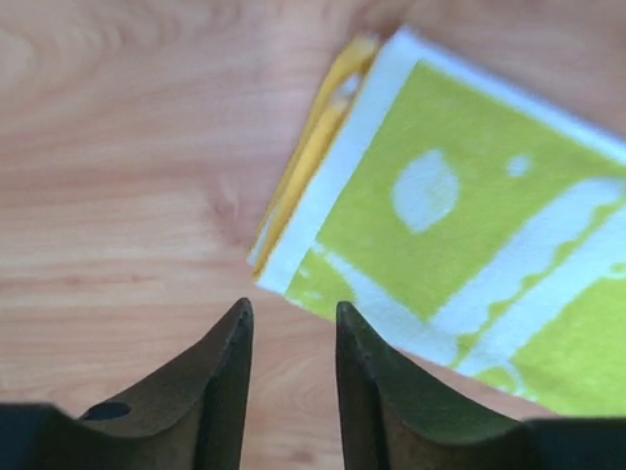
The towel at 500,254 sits two hundred forty-eight millimetres from the camera.
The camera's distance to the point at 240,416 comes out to one hundred nineteen millimetres.
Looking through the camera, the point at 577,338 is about two hundred sixty-three millimetres away.
